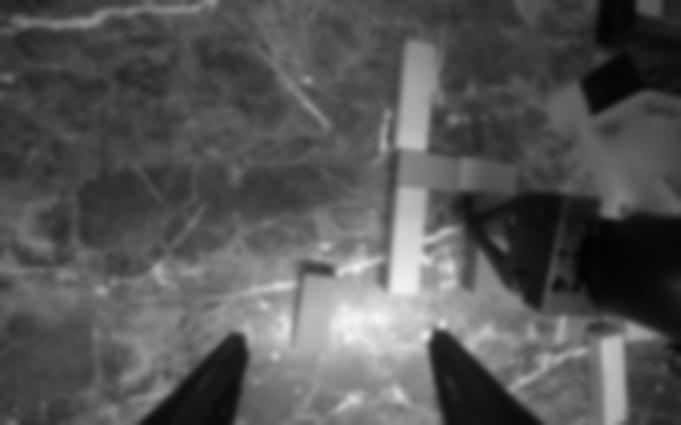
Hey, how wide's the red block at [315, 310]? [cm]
Around 3.2 centimeters.

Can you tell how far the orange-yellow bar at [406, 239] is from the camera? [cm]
Around 21.2 centimeters.

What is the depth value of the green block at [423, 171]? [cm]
Around 21.3 centimeters.

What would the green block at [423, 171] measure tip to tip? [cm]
Around 6.5 centimeters.

